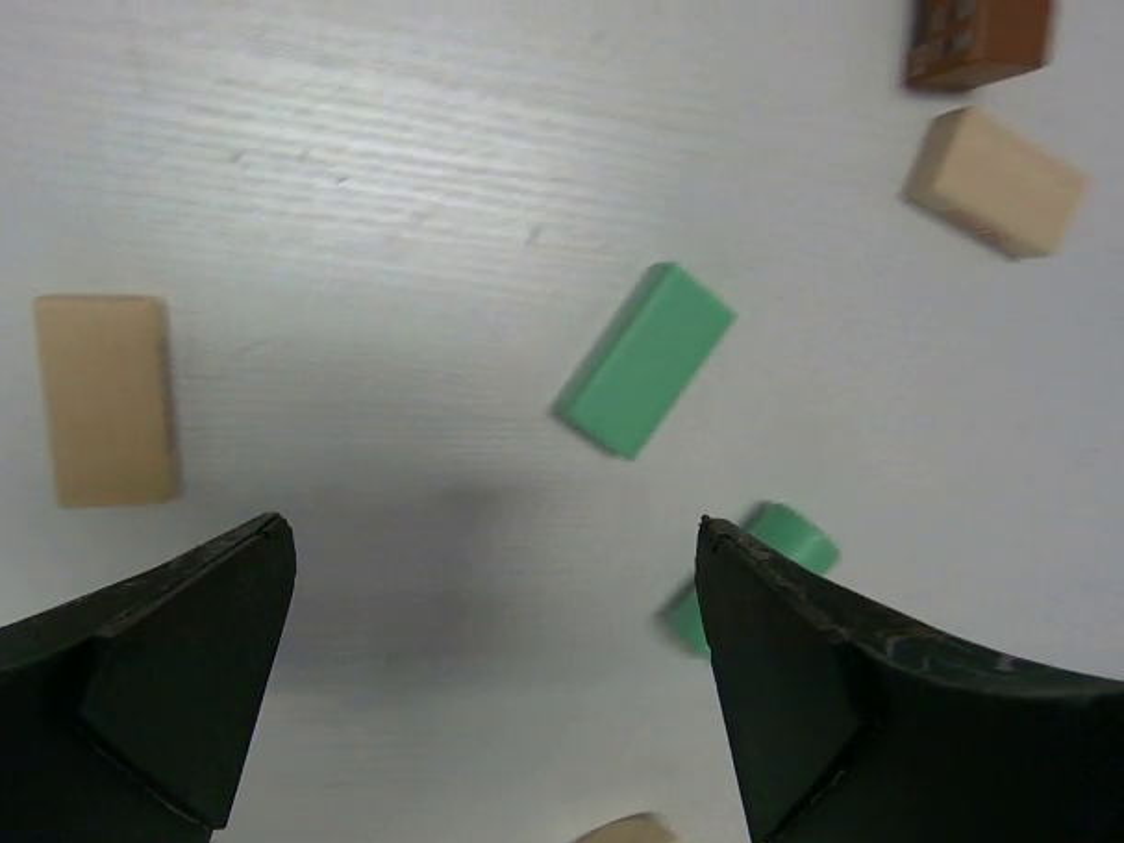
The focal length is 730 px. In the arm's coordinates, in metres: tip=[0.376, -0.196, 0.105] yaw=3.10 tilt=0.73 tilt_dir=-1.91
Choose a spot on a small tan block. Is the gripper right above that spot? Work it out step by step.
Small tan block: at (982, 176)
Spot straight below the gripper: (430, 450)
Offset right in the image ≈ 0.188 m
Offset up in the image ≈ 0.091 m
Image right, in the arm's axes = (cos(yaw), sin(yaw)) = (cos(3.10), sin(3.10)) = (-0.999, 0.042)
Image up, in the arm's axes = (-sin(yaw), cos(yaw)) = (-0.042, -0.999)
Move = offset right × image right + offset up × image up = 0.188 × (-0.999, 0.042) + 0.091 × (-0.042, -0.999) = (-0.192, -0.083) m
Goal = tip + move = (0.376, -0.196) + (-0.192, -0.083) = (0.184, -0.279) m
Distance to move = √((-0.192)² + (-0.083)²) = 0.209 m
Lined up (within 0.02 m)? 0.209 ≥ 0.02, so no
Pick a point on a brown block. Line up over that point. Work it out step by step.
Brown block: at (100, 343)
Spot straight below the gripper: (430, 450)
Offset right in the image ≈ -0.092 m
Offset up in the image ≈ 0.037 m
Image right, in the arm's axes = (cos(yaw), sin(yaw)) = (cos(3.10), sin(3.10)) = (-0.999, 0.042)
Image up, in the arm's axes = (-sin(yaw), cos(yaw)) = (-0.042, -0.999)
Move = offset right × image right + offset up × image up = -0.092 × (-0.999, 0.042) + 0.037 × (-0.042, -0.999) = (0.090, -0.041) m
Goal = tip + move = (0.376, -0.196) + (0.090, -0.041) = (0.466, -0.237) m
Distance to move = √(0.090² + (-0.041)²) = 0.099 m
Lined up already (within 0.02 m)? 0.099 ≥ 0.02, so no
